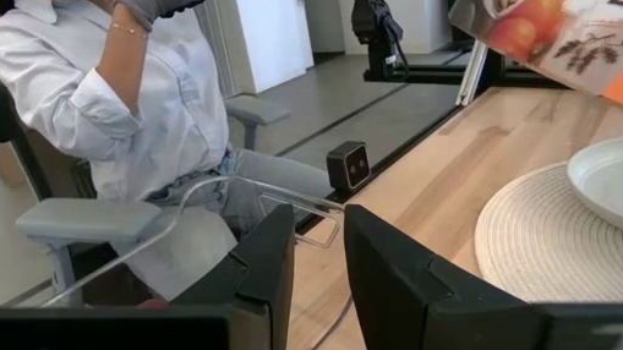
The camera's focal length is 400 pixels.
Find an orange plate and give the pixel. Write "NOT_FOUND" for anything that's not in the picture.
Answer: NOT_FOUND
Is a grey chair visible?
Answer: Yes.
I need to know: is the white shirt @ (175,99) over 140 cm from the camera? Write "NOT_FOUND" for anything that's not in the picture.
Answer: No.
